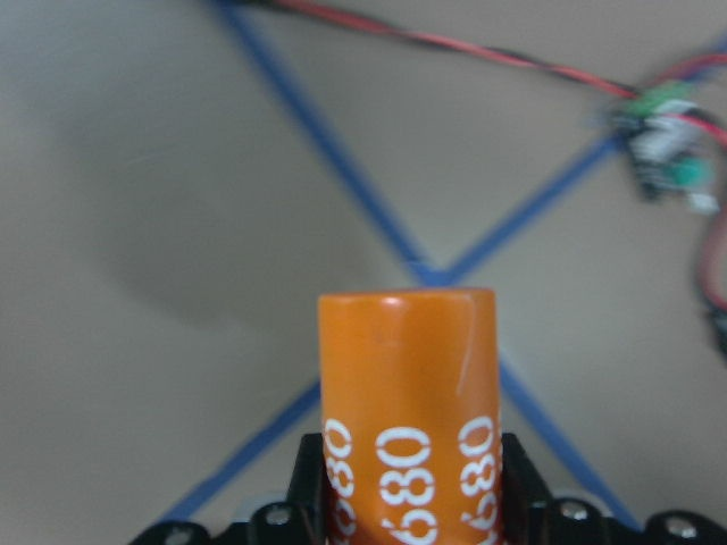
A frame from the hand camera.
The point at (x=628, y=221) is at a depth of 27.7 centimeters.
From where the picture was taken, the point at (x=83, y=65) is about 21.9 centimeters away.
The point at (x=48, y=509) sits 24.4 centimeters from the camera.
The point at (x=14, y=233) sits 22.4 centimeters from the camera.
In this image, the depth of the point at (x=115, y=487) is roughly 24.9 centimeters.
The estimated depth of the point at (x=237, y=358) from the camera is 25.0 centimeters.
The real-world distance between the point at (x=628, y=221) and the point at (x=115, y=487) is approximately 28.9 centimeters.
